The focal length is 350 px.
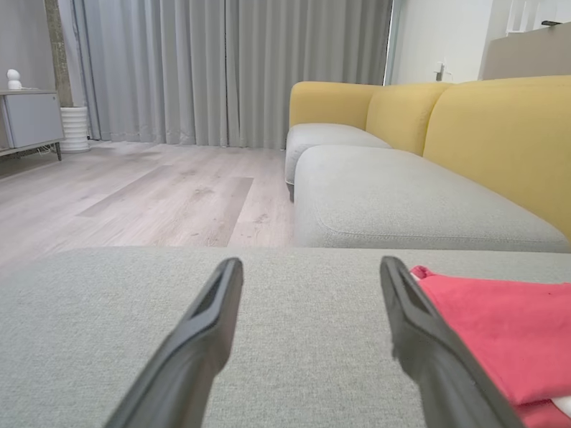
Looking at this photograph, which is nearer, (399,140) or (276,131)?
(399,140)

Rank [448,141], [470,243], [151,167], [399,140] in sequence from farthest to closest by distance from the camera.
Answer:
[151,167]
[399,140]
[448,141]
[470,243]

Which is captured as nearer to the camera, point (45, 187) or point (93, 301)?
point (93, 301)

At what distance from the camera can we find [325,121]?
2829mm

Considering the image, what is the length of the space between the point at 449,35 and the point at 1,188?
2.729 meters

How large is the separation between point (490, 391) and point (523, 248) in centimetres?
73.6

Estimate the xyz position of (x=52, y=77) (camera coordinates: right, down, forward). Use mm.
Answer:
(-1961, -1153, 3110)

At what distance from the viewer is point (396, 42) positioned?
124.66 inches

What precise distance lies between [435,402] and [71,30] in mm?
4311

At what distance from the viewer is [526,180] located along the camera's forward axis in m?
0.892

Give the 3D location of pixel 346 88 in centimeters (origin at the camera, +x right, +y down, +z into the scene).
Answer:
(47.6, -97.1, 276.0)

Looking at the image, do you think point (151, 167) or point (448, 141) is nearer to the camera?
point (448, 141)

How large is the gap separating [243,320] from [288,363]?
0.065m

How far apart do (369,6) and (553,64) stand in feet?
8.365

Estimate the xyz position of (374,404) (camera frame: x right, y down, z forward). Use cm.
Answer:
(6.0, 12.9, 22.4)

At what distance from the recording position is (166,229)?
1.514 metres

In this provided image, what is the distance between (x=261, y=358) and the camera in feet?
0.867

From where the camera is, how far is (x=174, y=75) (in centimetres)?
358.2

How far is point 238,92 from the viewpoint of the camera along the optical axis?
3614 mm

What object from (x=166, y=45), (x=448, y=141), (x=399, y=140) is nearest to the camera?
(x=448, y=141)

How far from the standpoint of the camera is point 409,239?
651 mm

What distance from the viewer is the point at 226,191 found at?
2118 mm

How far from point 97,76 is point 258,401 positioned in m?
4.104
